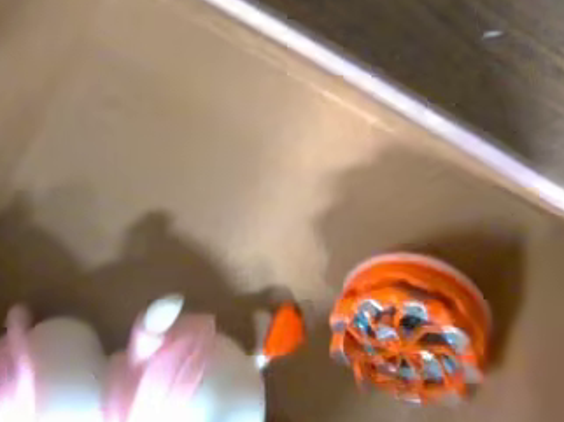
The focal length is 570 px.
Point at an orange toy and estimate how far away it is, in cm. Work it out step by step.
Location: (408, 317)
Opposite edges: (341, 298), (486, 355)
Apparent size = √((486 − 341)² + (355 − 298)²) = 156 px
Physical size ≈ 4.9 cm
Depth = focal length × physical size / apparent size = 570 × 4.9 / 156 = 17.9 cm
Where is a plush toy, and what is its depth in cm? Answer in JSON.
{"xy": [167, 400], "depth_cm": 18.4}
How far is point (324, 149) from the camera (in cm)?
21.5
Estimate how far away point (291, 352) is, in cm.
22.6
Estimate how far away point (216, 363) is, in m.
0.19
